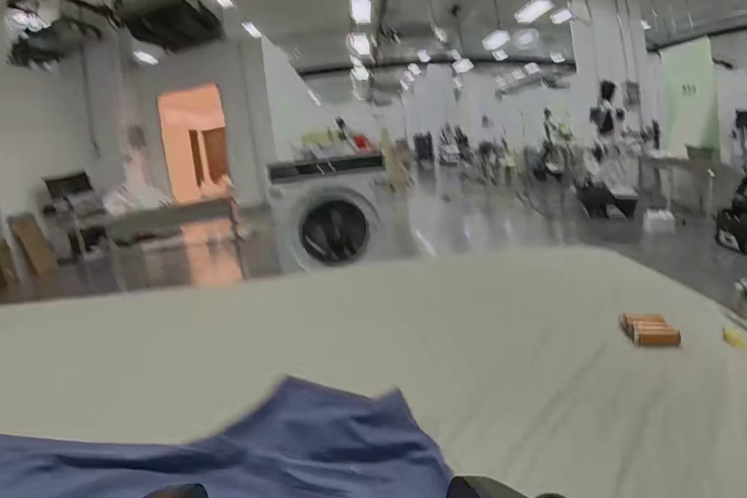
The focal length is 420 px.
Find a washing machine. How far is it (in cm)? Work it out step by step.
Pixel: (331, 208)
Edge pixels: (273, 219), (394, 205)
Apparent size = sqrt((394 - 273)^2 + (219 - 205)^2) = 122 px
Actual size ≈ 61.8 cm
Depth = focal length * actual size / apparent size = 420 * 61.8 / 122 = 212.8 cm
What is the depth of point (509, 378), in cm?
48.8
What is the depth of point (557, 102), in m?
7.093
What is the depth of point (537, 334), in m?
0.583
